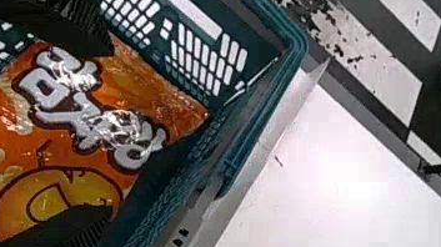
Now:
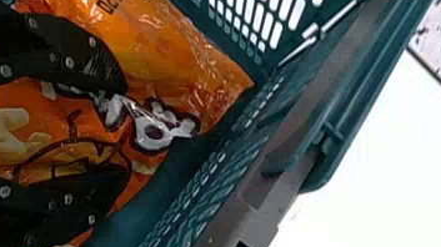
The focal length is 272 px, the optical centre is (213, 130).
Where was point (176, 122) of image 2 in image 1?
moved
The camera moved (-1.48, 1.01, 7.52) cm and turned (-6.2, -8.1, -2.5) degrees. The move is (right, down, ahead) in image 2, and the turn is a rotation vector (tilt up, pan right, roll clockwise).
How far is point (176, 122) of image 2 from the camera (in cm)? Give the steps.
Same point in image 1: it moved, so can't triangulate
Depth ~ 19.9 cm
